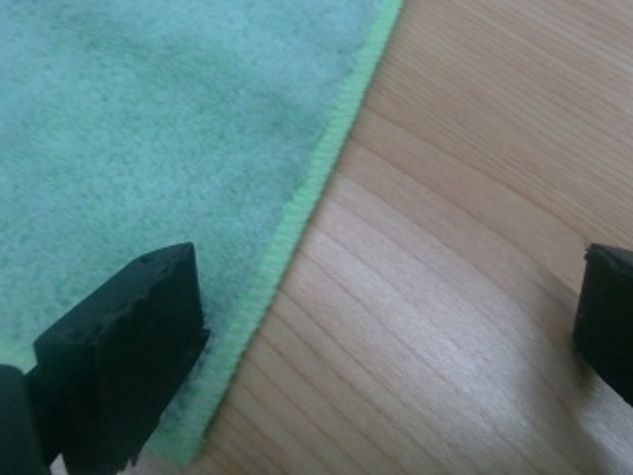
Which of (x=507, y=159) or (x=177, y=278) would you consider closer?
(x=177, y=278)

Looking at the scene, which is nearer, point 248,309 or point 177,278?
point 177,278

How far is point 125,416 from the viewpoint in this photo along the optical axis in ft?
0.21

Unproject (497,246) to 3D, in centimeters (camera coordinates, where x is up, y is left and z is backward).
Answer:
(-0.2, -4.6, -10.6)

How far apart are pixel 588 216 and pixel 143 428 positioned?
111 millimetres

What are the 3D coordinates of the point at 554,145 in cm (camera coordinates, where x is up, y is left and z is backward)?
(2.6, -6.7, -11.6)

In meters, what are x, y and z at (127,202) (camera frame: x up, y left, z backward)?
(0.009, 0.051, -0.120)

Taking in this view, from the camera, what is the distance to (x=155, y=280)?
0.247ft

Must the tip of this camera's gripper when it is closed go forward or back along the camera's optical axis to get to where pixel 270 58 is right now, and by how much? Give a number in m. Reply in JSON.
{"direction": "forward", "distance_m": 0.025}

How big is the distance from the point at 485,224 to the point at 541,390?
0.137ft

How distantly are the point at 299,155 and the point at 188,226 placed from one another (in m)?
0.04

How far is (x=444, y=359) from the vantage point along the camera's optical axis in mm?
98

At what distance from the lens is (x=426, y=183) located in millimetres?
115

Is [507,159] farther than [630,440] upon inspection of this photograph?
Yes

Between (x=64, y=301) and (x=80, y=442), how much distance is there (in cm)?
5.8

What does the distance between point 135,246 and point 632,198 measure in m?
0.13

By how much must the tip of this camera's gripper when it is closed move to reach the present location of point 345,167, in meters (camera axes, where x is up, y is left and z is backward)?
(0.026, 0.009, -0.008)

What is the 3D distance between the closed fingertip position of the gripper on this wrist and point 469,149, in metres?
0.04

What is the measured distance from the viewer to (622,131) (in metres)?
0.12

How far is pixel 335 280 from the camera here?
0.351 ft

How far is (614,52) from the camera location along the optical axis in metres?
0.13

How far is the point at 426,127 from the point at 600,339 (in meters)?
0.07

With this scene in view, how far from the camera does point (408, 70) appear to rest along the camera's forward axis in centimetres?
13.1

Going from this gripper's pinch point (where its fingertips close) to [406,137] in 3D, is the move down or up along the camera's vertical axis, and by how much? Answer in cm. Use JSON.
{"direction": "up", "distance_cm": 3.5}

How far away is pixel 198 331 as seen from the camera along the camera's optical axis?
95 millimetres
